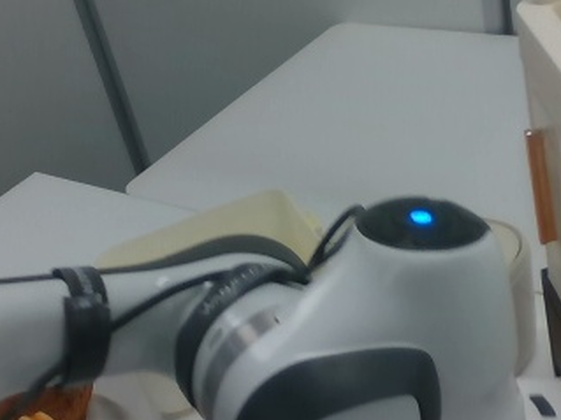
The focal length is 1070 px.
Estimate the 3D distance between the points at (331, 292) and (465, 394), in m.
0.092
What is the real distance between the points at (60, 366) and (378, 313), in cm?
18.1
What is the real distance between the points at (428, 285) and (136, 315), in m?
0.171
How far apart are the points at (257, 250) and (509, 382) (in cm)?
16.1
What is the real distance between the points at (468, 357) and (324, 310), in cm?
8.0
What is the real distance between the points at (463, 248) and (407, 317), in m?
0.044
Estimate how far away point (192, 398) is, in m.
0.574
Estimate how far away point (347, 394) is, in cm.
51.5
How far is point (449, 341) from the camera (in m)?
0.541
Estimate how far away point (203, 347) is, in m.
0.564
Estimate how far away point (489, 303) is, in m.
0.545
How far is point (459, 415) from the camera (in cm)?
56.8
